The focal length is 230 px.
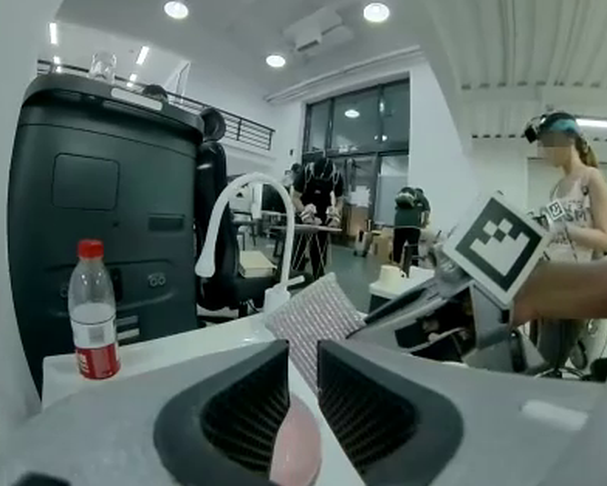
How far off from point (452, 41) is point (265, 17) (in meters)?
4.076

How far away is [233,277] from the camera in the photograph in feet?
3.085

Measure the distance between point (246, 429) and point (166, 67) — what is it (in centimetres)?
707.0

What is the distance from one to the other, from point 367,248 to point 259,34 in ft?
17.882

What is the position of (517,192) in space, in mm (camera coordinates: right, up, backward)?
(3822, 845, -3234)

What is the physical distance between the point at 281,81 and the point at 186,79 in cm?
271.7

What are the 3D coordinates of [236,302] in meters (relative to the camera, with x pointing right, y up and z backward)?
(-0.298, -0.267, -1.004)

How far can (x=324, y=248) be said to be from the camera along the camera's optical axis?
2.448 m

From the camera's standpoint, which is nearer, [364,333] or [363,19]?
[364,333]

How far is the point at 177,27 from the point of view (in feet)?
11.601

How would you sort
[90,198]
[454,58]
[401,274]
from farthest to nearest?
1. [454,58]
2. [401,274]
3. [90,198]

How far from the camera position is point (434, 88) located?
3.804 meters

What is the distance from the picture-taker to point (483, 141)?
345.7 cm

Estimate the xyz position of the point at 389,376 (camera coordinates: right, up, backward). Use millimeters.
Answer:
(29, -46, -72)

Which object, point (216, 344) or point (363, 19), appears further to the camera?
point (363, 19)

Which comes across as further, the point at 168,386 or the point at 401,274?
the point at 401,274

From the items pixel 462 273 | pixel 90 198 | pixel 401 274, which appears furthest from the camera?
pixel 401 274

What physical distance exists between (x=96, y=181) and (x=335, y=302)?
1.942 feet

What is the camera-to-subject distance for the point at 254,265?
3.613ft

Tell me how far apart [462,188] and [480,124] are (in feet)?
3.908

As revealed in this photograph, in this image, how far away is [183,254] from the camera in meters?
0.683

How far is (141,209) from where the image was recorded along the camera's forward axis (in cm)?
54.2

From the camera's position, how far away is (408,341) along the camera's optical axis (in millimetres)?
184
